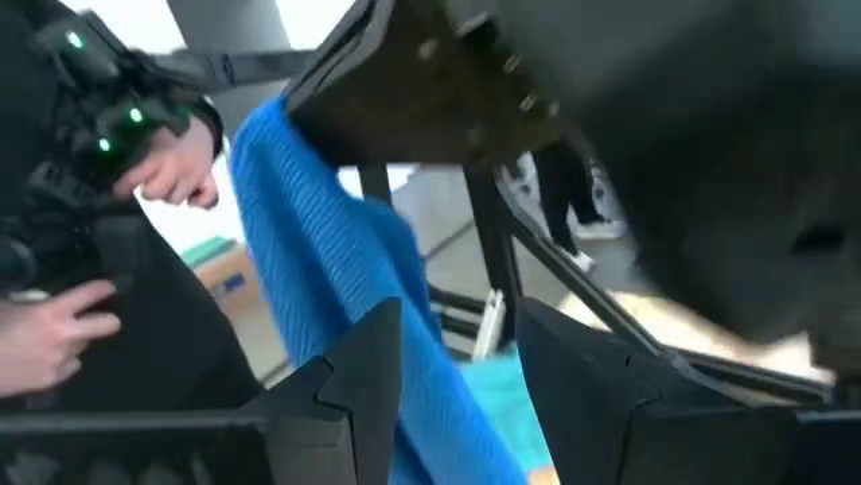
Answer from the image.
Operator: For a straight-on approach to the blue cloth at x=330, y=240, what lateral and vertical repositioning does the gripper need first?
Robot: left 0.038m; up 0.012m
Operator: Project the fingertip-to-blue cloth at x=330, y=240 vector onto the approach axis: how long is it?
Robot: about 0.021m
